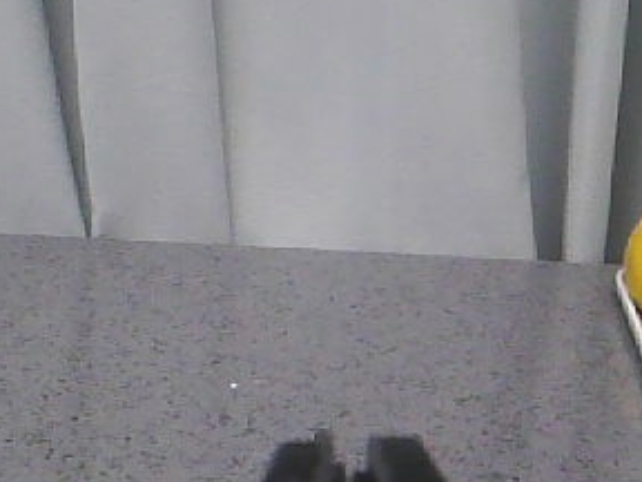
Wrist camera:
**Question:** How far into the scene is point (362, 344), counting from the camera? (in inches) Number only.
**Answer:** 22.1

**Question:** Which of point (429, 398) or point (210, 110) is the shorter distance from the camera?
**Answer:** point (429, 398)

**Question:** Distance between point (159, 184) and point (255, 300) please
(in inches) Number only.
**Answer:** 4.5

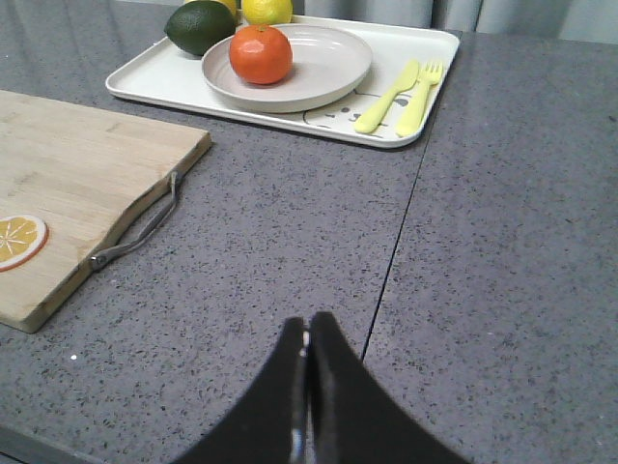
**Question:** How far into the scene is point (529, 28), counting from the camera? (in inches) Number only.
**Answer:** 25.4

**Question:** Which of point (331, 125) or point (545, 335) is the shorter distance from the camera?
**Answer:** point (545, 335)

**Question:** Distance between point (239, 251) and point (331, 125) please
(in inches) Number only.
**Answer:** 7.4

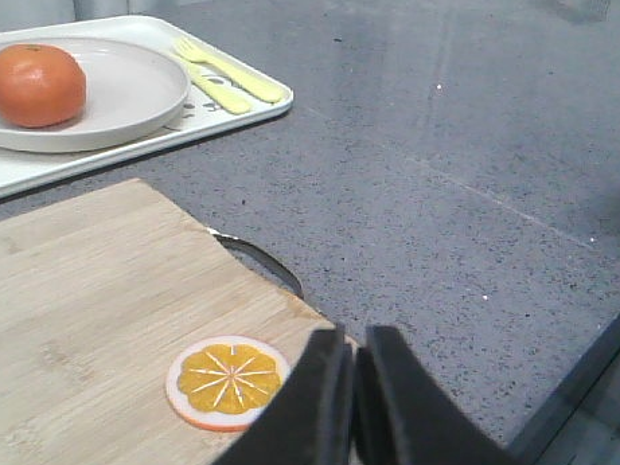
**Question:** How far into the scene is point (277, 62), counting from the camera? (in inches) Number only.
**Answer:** 27.9

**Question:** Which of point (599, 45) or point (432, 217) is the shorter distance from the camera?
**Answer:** point (432, 217)

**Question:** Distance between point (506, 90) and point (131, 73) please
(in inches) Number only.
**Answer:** 15.1

